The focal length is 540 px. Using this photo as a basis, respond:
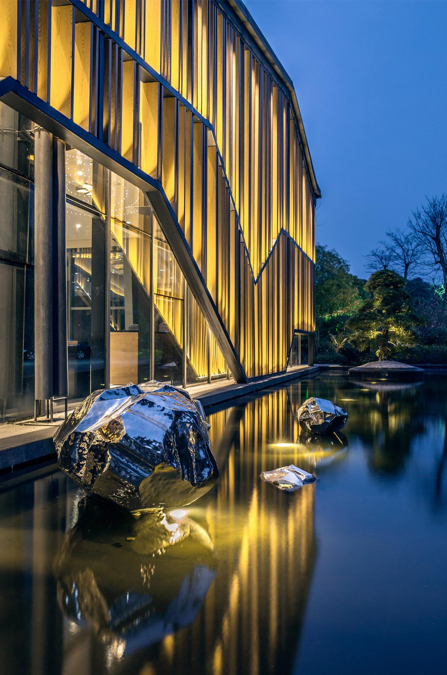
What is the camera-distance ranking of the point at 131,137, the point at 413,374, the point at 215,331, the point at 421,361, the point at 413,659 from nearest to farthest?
1. the point at 413,659
2. the point at 131,137
3. the point at 215,331
4. the point at 413,374
5. the point at 421,361

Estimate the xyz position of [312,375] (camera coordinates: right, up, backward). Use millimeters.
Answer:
(4658, -1963, -28203)

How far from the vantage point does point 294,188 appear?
28.2 metres

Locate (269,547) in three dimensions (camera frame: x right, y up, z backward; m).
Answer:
(0.35, -1.59, -4.10)

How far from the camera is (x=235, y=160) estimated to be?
17844 mm

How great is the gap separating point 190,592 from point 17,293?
7051mm

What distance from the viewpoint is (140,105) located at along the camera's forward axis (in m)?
11.3

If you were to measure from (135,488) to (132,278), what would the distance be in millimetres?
8689

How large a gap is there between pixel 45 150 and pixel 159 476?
568cm

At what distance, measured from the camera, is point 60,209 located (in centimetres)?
822

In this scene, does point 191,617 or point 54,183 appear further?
point 54,183

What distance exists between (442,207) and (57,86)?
43520mm

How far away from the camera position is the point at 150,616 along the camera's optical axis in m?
3.03

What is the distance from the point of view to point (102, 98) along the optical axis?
882 centimetres

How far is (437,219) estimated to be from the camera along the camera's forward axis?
149ft

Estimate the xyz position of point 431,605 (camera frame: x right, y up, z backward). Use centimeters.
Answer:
(122, -158, -319)

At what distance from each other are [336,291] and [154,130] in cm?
3002

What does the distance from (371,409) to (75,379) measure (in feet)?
22.8

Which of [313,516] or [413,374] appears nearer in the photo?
[313,516]

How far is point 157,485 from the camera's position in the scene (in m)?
4.58

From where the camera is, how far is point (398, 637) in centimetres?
283

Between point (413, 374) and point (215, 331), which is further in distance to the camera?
point (413, 374)

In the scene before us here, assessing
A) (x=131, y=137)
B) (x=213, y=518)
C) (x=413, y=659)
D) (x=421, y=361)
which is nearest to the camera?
(x=413, y=659)
